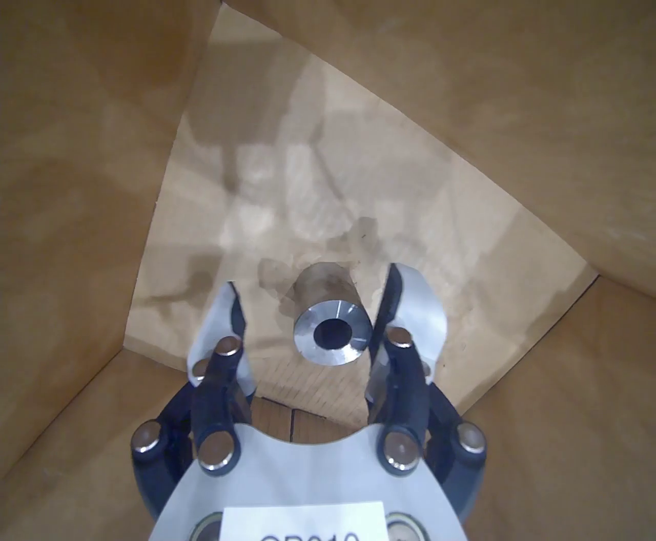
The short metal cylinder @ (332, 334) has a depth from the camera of 11.5 cm.
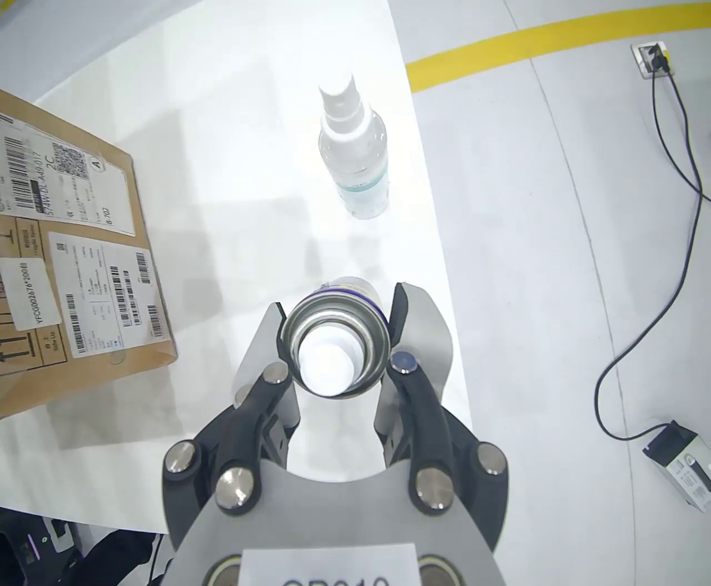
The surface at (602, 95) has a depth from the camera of 66.1 cm.
